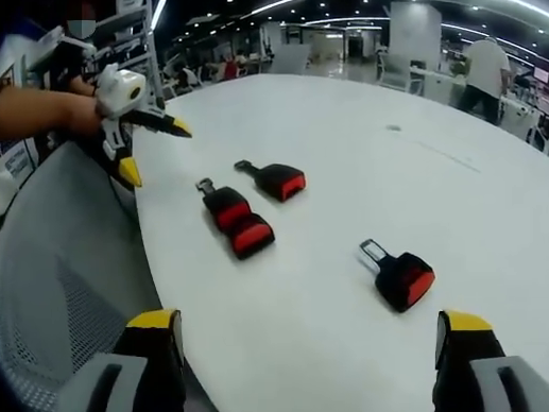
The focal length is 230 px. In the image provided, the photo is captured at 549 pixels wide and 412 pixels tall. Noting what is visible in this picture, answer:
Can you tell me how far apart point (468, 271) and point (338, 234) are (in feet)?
0.607

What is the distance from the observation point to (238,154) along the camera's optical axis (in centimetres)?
50.8

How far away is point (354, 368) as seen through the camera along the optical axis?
147mm

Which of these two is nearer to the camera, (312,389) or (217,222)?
(312,389)

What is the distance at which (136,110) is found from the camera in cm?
31.9

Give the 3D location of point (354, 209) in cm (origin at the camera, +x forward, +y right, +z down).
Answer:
(31.5, 11.6, 0.5)

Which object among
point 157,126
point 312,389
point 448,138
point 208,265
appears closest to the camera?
point 312,389

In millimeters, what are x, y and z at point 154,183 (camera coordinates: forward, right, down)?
(459, -273, -55)

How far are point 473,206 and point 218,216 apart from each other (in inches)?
16.67

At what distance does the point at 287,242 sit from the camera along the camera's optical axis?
0.914 feet

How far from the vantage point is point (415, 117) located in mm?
686

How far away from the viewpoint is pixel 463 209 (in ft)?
0.931

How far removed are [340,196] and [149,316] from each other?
12.21 inches

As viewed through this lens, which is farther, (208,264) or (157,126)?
(157,126)

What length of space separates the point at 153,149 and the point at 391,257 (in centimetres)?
72.9

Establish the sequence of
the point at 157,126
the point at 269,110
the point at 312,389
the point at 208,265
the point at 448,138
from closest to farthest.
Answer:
the point at 312,389
the point at 208,265
the point at 157,126
the point at 448,138
the point at 269,110

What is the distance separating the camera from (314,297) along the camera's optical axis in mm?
212

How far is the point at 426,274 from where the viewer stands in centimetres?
18.0

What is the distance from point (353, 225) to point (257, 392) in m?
0.232

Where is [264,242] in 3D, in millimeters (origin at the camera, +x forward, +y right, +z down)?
(265, -12, 43)

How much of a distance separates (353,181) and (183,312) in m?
0.330

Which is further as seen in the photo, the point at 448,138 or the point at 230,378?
the point at 448,138

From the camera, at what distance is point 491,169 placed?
391 millimetres
